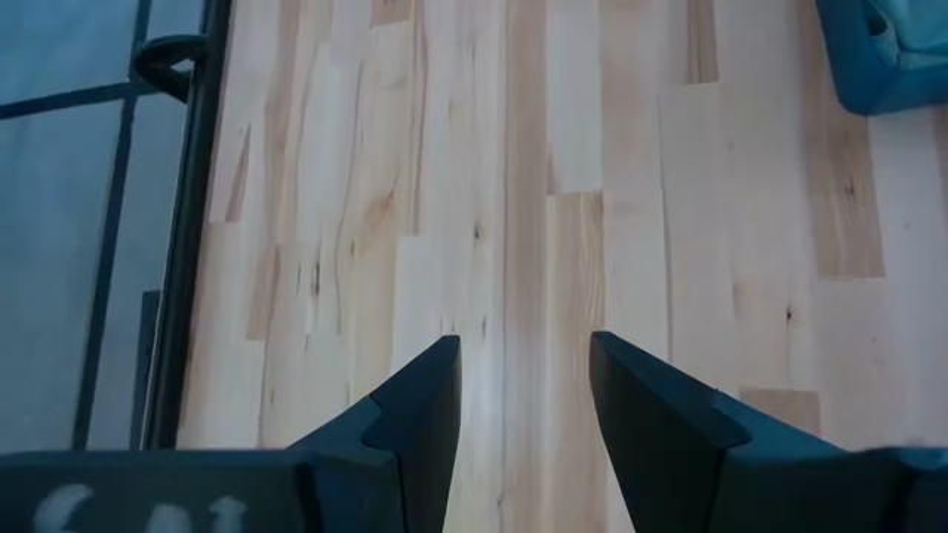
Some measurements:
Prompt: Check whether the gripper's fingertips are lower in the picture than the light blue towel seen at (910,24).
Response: Yes.

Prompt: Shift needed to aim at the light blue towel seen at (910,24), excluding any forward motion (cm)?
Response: Right by 24.2cm, up by 9.6cm.

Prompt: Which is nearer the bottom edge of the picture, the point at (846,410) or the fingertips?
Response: The point at (846,410).

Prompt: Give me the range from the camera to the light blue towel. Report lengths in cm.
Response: Around 27.9cm.

